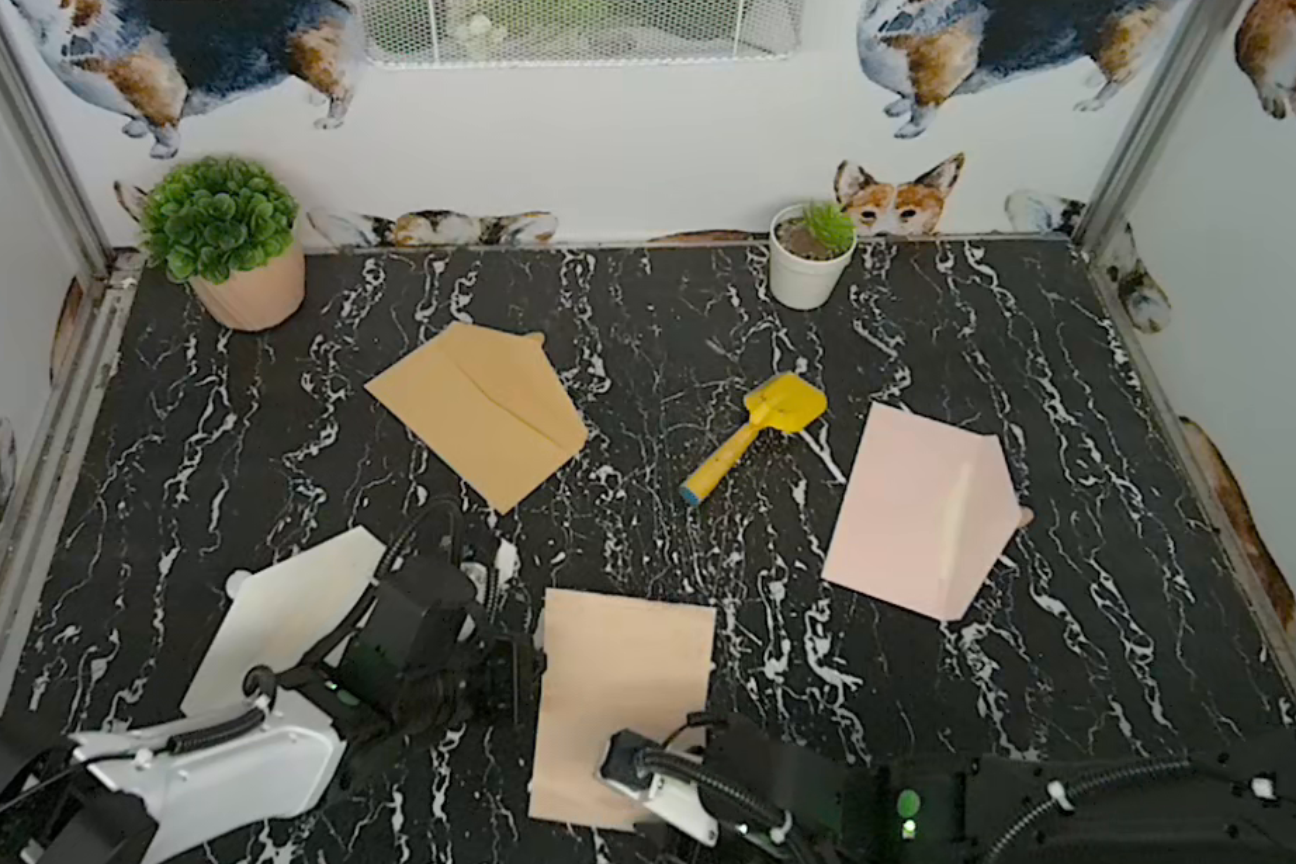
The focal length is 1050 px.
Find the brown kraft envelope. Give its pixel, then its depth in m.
(494, 402), 1.091 m
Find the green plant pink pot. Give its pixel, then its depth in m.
(225, 231), 1.038 m
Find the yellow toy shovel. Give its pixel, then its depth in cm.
(787, 403), 108.9 cm
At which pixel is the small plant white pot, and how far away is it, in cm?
(811, 238), 112.5 cm
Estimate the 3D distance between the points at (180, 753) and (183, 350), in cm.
69.5
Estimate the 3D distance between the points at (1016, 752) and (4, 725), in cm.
76.2
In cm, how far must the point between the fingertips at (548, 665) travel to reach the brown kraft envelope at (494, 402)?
30.0
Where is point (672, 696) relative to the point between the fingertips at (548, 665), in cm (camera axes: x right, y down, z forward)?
10.5, 2.8, 0.7
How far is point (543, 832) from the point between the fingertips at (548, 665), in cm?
12.7
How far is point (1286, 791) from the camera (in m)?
0.47
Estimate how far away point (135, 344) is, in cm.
115.8
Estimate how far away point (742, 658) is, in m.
0.92
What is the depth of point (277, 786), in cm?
58.6
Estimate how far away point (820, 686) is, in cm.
90.5
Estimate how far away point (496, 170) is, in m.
1.21
